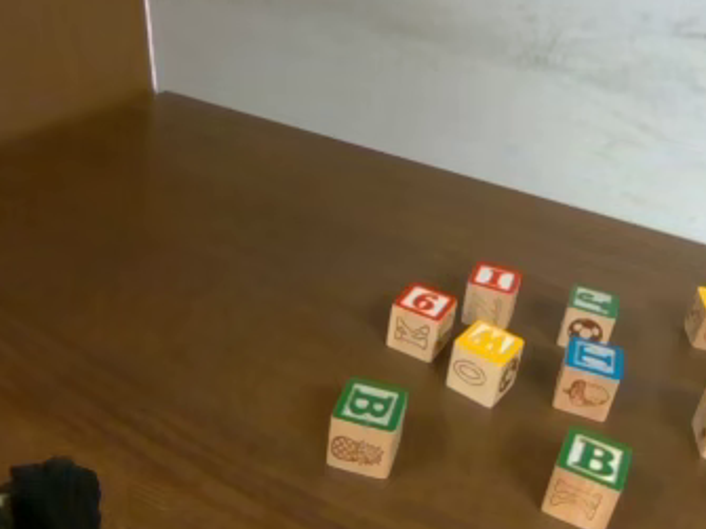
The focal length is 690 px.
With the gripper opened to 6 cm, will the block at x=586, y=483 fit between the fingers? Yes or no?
yes

